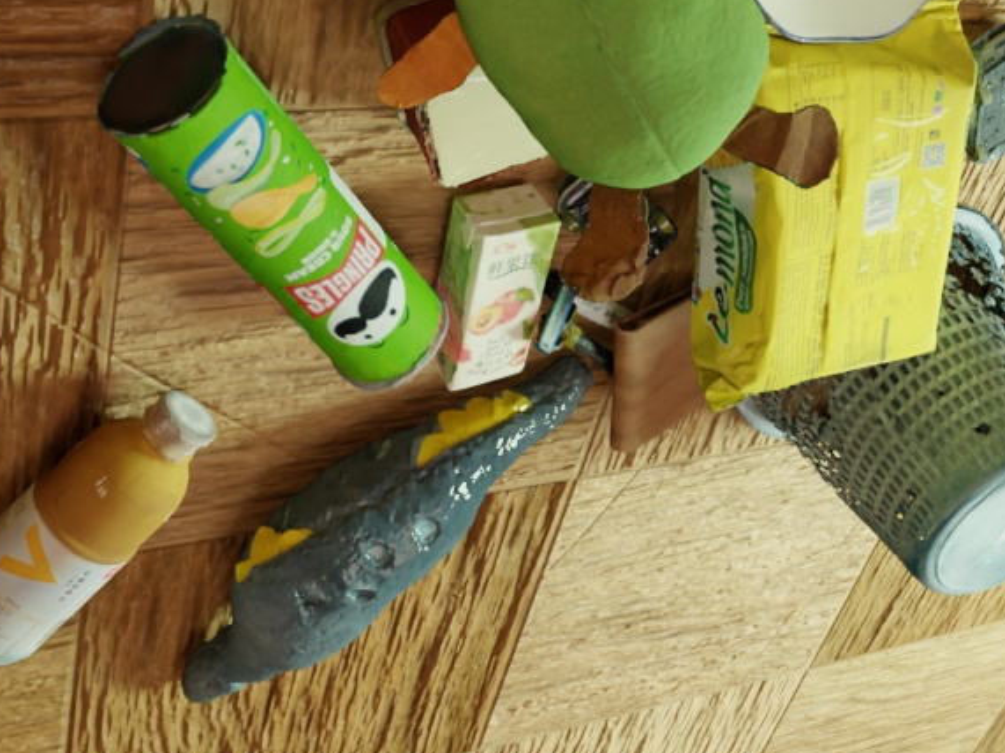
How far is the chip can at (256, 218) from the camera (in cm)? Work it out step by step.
Edges: (128, 42), (432, 359)
Actual size parallel to the image plane ≈ 22.2 cm
Size in the image = √((432 − 128)² + (359 − 42)²) = 439 px
Focal length ≈ 1620 px
Distance = focal length × actual size / size in the image = 1620 × 22.2 / 439 = 81.9 cm
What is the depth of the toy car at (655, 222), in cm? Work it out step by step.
Edges: (557, 193), (676, 237)
Actual size parallel to the image plane ≈ 7.4 cm
Size in the image = √((676 − 557)² + (237 − 193)²) = 127 px
Distance = focal length × actual size / size in the image = 1620 × 7.4 / 127 = 94.4 cm
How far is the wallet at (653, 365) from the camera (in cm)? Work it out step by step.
Edges: (687, 296), (615, 450)
Actual size parallel to the image plane ≈ 11.0 cm
Size in the image = √((687 − 615)² + (450 − 296)²) = 170 px
Distance = focal length × actual size / size in the image = 1620 × 11.0 / 170 = 104.8 cm
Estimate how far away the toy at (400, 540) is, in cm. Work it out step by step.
Edges: (189, 701), (576, 356)
Actual size parallel to the image plane ≈ 32.6 cm
Size in the image = √((576 − 189)² + (701 − 356)²) = 518 px
Distance = focal length × actual size / size in the image = 1620 × 32.6 / 518 = 102.0 cm
